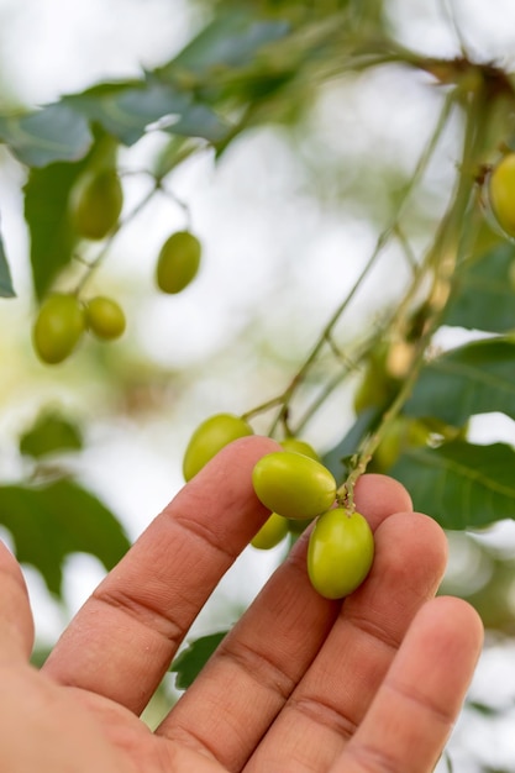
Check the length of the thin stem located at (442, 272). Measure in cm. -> close to 9.5 centimetres
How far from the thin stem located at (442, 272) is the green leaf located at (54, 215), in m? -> Straight line: 0.090 metres.
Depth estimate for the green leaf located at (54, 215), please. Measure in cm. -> Around 35.2 centimetres.
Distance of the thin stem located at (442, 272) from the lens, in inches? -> 13.6 inches, roughly.
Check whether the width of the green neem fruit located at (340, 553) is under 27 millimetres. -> yes
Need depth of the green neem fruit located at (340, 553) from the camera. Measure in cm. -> The depth is 28.2 centimetres.
